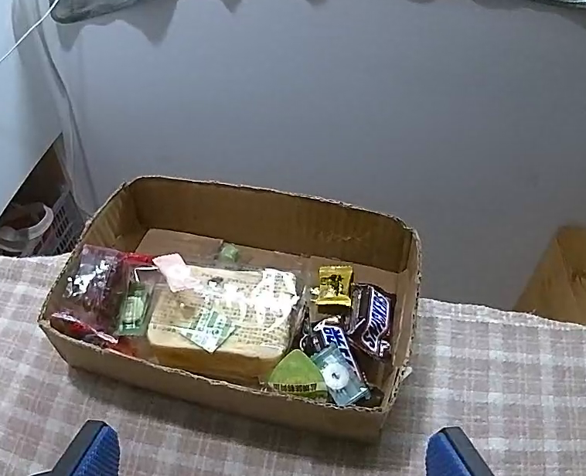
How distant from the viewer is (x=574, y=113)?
66.3 cm

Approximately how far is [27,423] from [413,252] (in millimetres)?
335

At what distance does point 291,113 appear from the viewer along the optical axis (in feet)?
2.513

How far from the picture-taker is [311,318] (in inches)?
14.86

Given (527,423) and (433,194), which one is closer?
(527,423)

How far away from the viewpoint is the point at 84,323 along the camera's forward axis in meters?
0.325

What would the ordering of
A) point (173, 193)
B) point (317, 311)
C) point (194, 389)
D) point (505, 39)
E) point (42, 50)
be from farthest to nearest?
point (42, 50), point (505, 39), point (173, 193), point (317, 311), point (194, 389)

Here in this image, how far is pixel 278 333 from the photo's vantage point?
327 millimetres

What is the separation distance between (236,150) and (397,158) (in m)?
0.281

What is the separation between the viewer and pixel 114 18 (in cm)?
66.6

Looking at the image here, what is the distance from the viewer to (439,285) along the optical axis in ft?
3.308

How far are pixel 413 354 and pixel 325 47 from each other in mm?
492

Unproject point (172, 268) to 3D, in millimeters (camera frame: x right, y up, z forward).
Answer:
(-93, -23, 360)

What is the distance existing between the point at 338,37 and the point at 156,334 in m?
0.519

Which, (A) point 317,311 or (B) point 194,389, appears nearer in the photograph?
(B) point 194,389

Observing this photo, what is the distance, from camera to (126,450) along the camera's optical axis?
0.997 feet

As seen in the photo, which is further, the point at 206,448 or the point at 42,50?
the point at 42,50

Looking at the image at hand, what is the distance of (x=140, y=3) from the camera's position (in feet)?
2.122

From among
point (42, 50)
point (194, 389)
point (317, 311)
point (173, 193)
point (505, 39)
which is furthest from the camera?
point (42, 50)

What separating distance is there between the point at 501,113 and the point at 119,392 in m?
0.674

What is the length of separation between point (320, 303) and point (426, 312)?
0.095m

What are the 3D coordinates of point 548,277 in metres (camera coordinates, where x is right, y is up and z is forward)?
(0.505, -0.064, 0.845)

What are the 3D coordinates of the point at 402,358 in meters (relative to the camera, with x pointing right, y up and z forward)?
(0.072, -0.076, 0.297)
